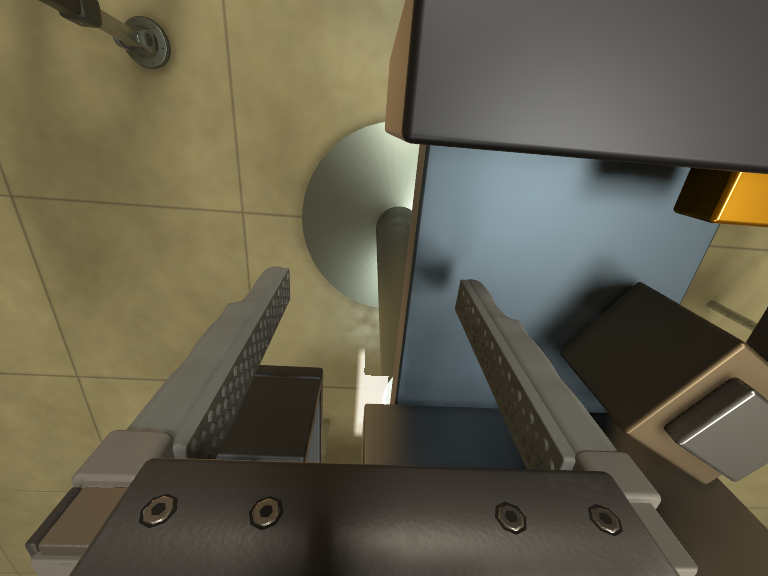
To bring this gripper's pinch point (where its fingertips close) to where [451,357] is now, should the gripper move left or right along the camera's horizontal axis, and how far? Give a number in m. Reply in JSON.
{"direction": "right", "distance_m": 0.046}

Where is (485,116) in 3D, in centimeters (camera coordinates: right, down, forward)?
(1.9, -3.2, 6.4)

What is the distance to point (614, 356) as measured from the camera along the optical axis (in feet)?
0.593

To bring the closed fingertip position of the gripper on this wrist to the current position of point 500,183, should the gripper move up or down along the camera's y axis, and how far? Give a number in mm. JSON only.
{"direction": "up", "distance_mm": 51}

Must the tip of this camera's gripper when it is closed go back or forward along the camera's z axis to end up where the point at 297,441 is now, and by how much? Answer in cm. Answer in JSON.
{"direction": "forward", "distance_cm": 1.9}

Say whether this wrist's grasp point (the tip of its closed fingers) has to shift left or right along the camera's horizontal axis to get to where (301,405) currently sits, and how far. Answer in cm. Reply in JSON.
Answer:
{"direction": "left", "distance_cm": 4.6}

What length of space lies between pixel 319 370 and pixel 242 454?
75 mm

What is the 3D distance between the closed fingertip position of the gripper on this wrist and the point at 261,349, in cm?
6.3

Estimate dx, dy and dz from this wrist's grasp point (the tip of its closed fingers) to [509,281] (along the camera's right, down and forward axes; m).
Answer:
(0.074, -0.004, 0.023)

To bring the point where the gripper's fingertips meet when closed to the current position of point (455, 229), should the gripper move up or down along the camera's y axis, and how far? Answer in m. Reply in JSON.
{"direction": "up", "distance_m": 0.031}

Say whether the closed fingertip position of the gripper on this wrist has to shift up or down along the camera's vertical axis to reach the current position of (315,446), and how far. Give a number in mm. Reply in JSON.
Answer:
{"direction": "down", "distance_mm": 120}

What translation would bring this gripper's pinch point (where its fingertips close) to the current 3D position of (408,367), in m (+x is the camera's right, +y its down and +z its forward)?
(0.020, 0.049, 0.046)

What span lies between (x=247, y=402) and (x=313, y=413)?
4.1 centimetres

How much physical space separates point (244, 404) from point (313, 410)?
0.042m

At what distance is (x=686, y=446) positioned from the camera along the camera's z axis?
147 millimetres

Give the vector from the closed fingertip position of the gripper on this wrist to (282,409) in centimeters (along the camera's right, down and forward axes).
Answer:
(-5.6, 7.2, 3.9)

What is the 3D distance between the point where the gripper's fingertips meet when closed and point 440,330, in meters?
0.057

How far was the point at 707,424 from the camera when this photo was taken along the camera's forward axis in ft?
0.467

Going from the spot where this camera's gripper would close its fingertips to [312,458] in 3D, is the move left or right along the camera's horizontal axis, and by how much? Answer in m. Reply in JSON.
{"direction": "left", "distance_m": 0.051}

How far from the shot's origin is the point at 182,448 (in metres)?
0.072
